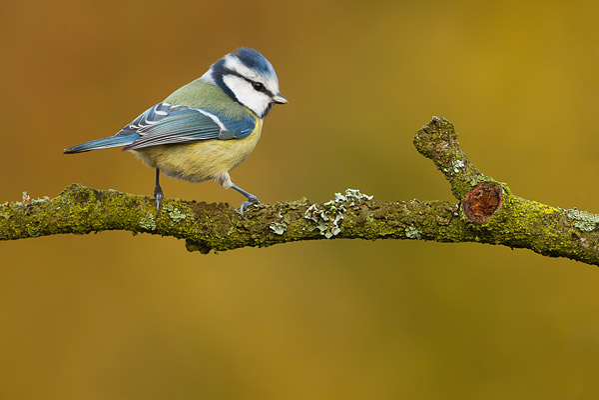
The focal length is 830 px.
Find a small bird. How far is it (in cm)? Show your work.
Position in the image: (203, 123)
Opposite edges: (65, 153), (277, 81)
Size in the image = √((277 - 65)² + (153 - 81)²) = 224 px
Actual size ≈ 10.6 cm
Depth = focal length × actual size / size in the image = 830 × 10.6 / 224 = 39.3 cm
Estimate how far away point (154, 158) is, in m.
0.385
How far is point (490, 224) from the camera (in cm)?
32.8
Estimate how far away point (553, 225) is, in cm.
32.8
